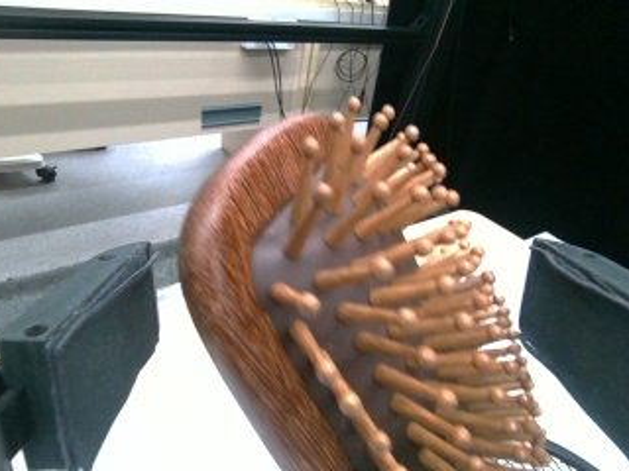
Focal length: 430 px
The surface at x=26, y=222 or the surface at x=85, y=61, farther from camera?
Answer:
surface at x=26, y=222
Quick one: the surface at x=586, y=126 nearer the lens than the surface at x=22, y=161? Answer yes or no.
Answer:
yes
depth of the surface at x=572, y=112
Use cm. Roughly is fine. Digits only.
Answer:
115
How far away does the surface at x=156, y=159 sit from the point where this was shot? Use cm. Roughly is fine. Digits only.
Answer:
180
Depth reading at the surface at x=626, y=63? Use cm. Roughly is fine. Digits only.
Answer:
103
